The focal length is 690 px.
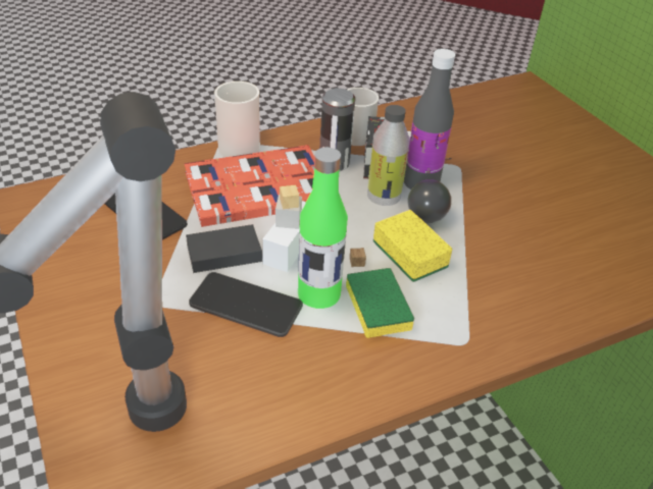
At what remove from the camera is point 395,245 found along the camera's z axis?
0.983 meters

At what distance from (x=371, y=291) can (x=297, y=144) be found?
15.85 inches

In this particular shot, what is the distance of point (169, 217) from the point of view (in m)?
1.044

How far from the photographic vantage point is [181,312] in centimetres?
91.2

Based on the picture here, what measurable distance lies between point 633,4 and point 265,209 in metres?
0.725

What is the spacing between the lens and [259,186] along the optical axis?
1096 millimetres

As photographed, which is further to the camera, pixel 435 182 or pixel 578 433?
pixel 578 433

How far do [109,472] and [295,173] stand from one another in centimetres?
56.7

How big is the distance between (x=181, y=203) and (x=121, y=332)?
42.6 centimetres

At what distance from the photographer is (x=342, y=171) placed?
1168mm

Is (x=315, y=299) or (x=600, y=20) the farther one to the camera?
(x=600, y=20)

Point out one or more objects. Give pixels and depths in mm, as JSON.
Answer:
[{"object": "sponge", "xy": [379, 303], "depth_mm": 910}, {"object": "book", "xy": [248, 183], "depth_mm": 1100}, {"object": "block", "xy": [289, 197], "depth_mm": 940}]

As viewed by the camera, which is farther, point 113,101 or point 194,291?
point 194,291

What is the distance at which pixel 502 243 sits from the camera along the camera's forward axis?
3.444 feet

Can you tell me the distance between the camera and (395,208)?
1101 mm

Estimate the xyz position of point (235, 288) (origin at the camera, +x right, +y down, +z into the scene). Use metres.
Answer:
(-0.125, 0.061, 0.938)

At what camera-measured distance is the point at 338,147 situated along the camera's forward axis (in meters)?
1.128

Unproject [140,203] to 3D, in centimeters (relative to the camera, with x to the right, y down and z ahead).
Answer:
(-15.9, -3.5, 57.7)
